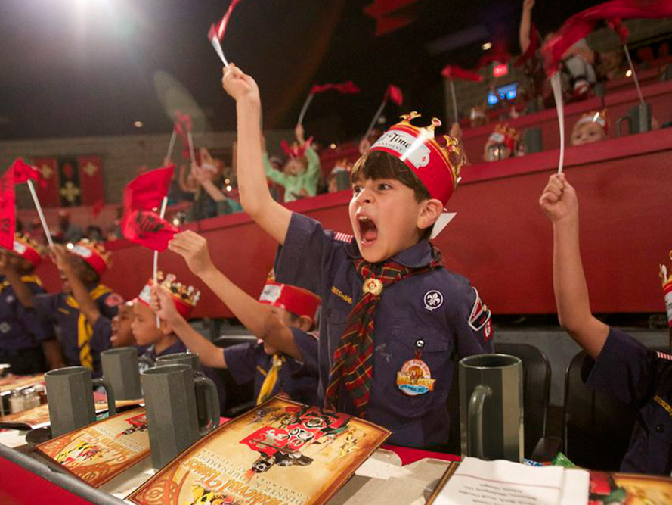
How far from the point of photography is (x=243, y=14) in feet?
17.4

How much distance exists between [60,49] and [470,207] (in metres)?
5.64

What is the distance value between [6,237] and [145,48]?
452 centimetres

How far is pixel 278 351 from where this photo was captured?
1768 millimetres

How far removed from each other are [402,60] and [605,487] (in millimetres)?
7942

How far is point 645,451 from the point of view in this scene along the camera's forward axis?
111 cm

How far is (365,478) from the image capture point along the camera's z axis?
779 mm

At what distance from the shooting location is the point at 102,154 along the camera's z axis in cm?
1139

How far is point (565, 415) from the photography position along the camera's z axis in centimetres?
134

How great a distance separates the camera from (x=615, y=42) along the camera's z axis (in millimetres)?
7127

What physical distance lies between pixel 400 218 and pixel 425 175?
0.39 feet

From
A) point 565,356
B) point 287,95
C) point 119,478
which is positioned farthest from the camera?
point 287,95

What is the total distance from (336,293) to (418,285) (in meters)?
0.20

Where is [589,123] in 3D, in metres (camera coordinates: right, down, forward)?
(1.19, -0.61, 2.35)

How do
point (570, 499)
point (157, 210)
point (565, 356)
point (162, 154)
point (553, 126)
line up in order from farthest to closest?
point (162, 154) > point (553, 126) > point (565, 356) > point (157, 210) > point (570, 499)

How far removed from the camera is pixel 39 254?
3.79 metres

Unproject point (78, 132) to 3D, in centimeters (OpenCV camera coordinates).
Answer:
(-549, -254, 1052)

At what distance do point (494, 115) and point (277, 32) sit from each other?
2.68m

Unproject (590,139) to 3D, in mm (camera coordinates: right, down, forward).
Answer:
(1181, -522, 2322)

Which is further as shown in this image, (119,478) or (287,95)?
(287,95)

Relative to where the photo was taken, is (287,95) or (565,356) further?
(287,95)

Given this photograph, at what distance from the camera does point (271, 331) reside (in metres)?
1.65

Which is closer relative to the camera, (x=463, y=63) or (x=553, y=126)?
(x=553, y=126)
